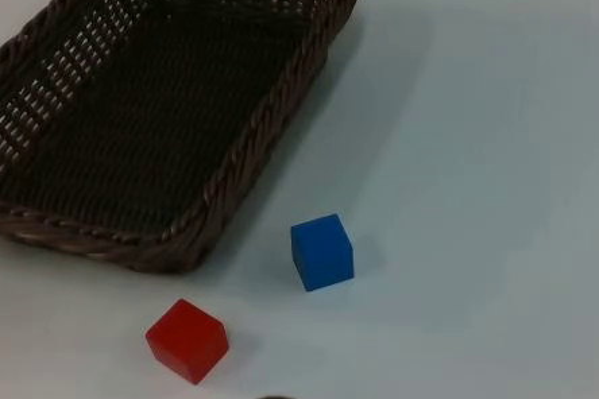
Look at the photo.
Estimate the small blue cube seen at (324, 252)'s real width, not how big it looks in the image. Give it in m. Something like 0.037 m.
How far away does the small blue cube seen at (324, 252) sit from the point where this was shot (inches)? It's 18.2 in away.
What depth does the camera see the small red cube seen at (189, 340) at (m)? I'd say 0.431 m.
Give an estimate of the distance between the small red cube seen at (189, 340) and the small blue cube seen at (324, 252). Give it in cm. roughly 8.9 cm
